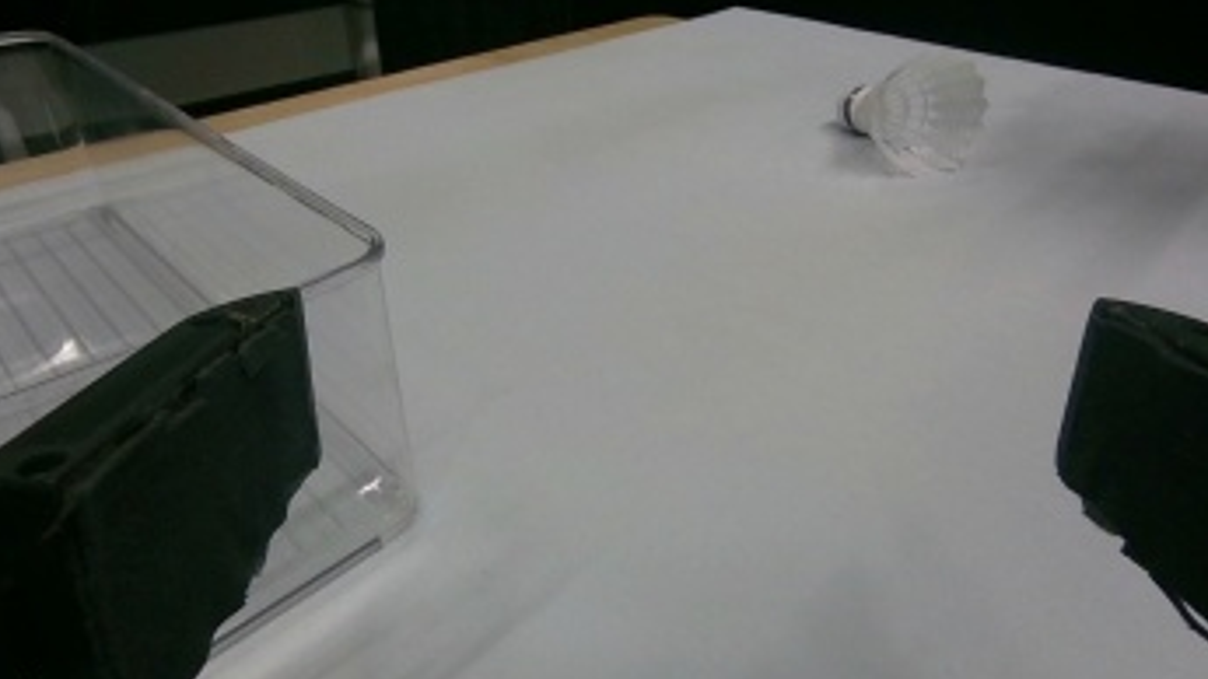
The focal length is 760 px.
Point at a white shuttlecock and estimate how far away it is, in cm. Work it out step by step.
Position in the image: (919, 110)
Edges: (842, 115), (982, 115)
Apparent size = 982 - 842 = 140 px
True size ≈ 7.1 cm
Depth = focal length · true size / apparent size = 760 · 7.1 / 140 = 38.5 cm
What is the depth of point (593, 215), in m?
0.338
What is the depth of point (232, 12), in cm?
151.6
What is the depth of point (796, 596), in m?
0.176
